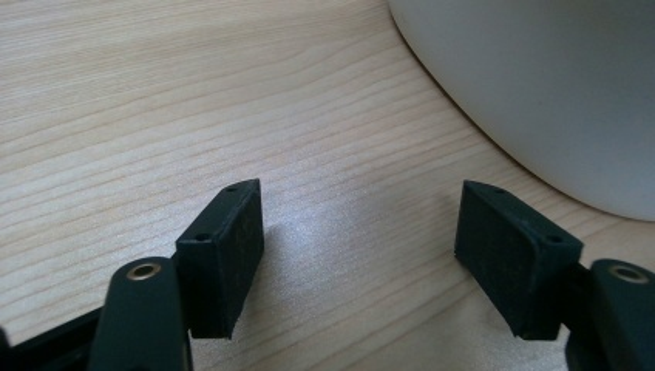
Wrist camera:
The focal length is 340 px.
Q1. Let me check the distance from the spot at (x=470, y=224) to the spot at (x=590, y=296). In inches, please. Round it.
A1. 1

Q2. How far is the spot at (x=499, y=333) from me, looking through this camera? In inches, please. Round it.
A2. 4

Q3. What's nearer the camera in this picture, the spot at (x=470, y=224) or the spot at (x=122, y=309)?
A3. spot at (x=122, y=309)

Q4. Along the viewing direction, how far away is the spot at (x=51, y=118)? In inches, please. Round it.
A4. 5

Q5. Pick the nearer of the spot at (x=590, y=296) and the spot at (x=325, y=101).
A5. spot at (x=590, y=296)

